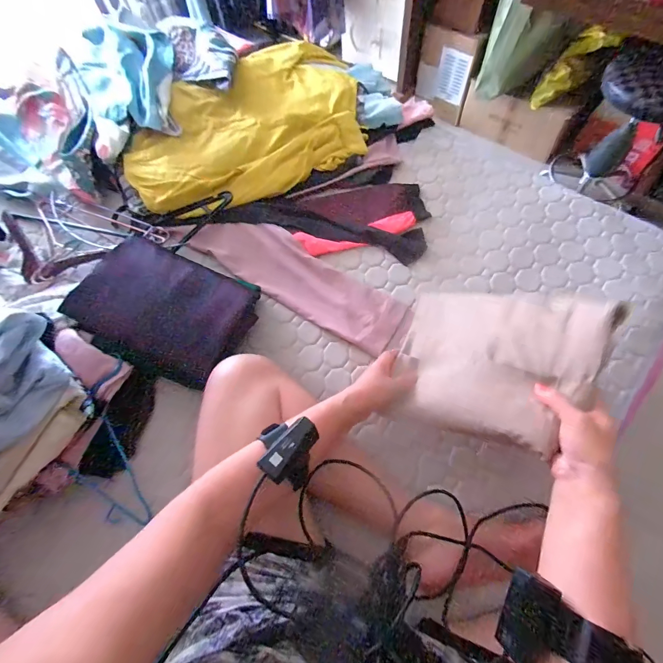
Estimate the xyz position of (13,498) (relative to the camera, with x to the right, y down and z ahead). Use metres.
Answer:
(-0.446, 0.234, 0.476)

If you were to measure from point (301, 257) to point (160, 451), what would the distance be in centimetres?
45.1

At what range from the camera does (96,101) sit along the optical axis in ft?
2.83

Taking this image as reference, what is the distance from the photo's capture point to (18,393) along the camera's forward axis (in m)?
0.46

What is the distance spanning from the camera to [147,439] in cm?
59.8

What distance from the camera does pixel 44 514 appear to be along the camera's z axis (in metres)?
0.50

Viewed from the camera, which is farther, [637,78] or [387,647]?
[637,78]

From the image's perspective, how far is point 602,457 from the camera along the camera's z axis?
33.7 centimetres

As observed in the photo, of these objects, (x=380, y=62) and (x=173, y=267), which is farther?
(x=380, y=62)

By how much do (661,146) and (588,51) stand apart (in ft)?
1.48

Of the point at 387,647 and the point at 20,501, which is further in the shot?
the point at 20,501

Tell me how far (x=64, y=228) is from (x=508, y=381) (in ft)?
3.09

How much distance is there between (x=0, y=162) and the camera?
0.88 metres

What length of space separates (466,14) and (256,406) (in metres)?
1.80

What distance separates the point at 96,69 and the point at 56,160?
316 mm

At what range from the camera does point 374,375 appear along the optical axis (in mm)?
481

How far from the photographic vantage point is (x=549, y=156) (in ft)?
5.17

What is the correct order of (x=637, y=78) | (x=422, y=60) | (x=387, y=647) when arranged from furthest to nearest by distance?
(x=422, y=60) > (x=637, y=78) > (x=387, y=647)

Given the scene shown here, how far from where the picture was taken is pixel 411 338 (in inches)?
22.40

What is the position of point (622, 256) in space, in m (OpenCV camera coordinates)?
(0.566, -0.146, 0.661)

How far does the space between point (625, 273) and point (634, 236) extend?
11.8 cm

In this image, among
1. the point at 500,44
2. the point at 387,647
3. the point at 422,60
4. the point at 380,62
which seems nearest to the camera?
the point at 387,647

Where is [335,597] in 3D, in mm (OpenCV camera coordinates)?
(5, 351, 449)
